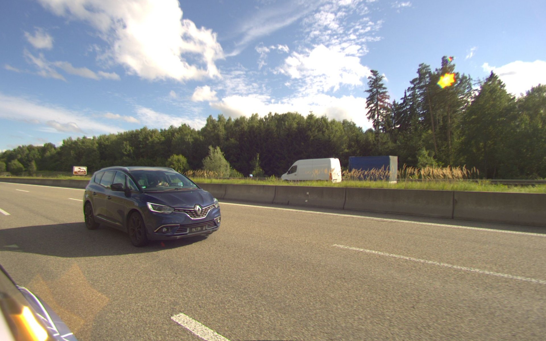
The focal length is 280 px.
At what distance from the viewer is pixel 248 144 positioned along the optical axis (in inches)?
2996

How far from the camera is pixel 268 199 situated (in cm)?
1317

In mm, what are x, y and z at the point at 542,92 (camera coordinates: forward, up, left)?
(45222, 11988, -43604)

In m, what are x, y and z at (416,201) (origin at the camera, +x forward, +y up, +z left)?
(9.19, -1.01, -4.78)

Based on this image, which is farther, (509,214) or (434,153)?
(434,153)

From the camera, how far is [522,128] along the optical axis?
4052cm

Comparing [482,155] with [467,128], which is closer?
[467,128]

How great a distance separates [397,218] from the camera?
8.61 m

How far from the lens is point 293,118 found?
3006 inches

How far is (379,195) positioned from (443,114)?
64.6 metres

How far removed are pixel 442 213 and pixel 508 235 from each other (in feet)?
7.71

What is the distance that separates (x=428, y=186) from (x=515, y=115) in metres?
50.2

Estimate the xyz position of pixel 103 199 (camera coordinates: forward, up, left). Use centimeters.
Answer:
(714, -74, 415)

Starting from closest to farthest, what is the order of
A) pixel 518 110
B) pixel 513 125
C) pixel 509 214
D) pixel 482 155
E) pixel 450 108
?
pixel 509 214 → pixel 513 125 → pixel 518 110 → pixel 482 155 → pixel 450 108

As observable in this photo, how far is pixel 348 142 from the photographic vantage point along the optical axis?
216ft

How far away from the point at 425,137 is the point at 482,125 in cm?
1394

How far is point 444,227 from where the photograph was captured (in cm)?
718

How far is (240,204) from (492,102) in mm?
54939

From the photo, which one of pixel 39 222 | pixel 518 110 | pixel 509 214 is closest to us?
pixel 509 214

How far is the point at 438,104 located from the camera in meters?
63.1

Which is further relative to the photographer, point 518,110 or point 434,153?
point 434,153

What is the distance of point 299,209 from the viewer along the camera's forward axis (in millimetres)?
11209

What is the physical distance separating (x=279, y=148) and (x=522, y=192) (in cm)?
6441
